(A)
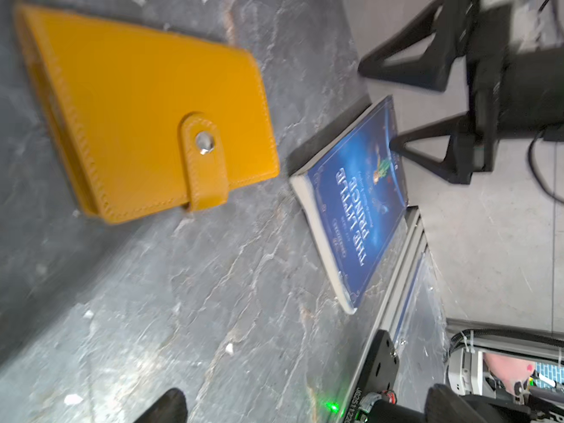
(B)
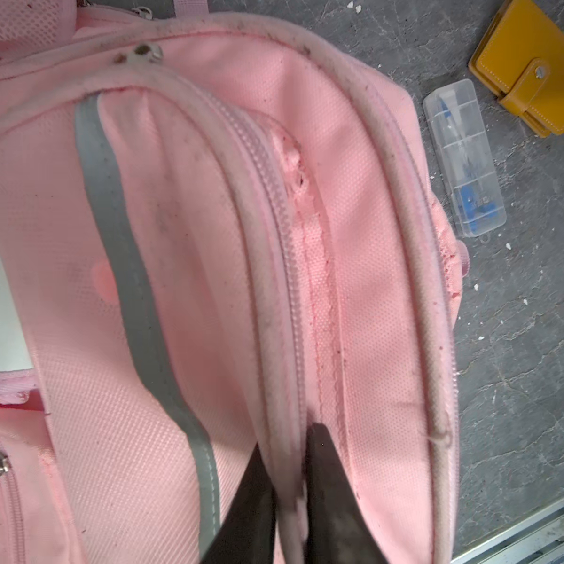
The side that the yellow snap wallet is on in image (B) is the right.
